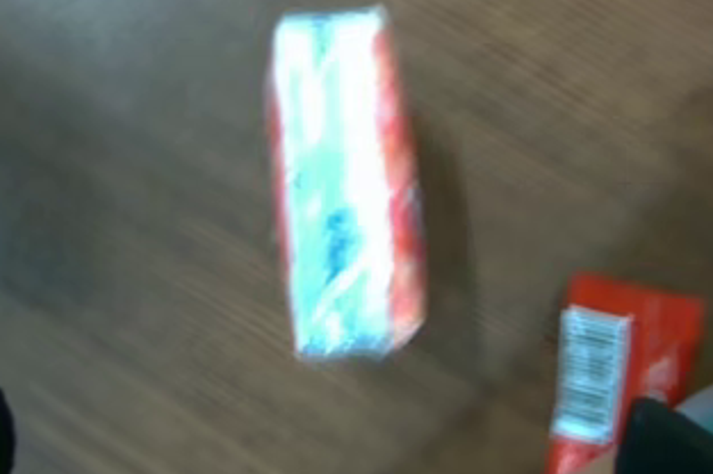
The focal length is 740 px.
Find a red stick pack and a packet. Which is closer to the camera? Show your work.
Red stick pack: pixel (627, 324), depth ≈ 19.7 cm
Packet: pixel (349, 215), depth ≈ 15.4 cm
Comparison: 15.4 < 19.7
Closer to the camera: packet
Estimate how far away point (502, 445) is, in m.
0.202
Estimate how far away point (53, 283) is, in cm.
21.1
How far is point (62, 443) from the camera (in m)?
0.206
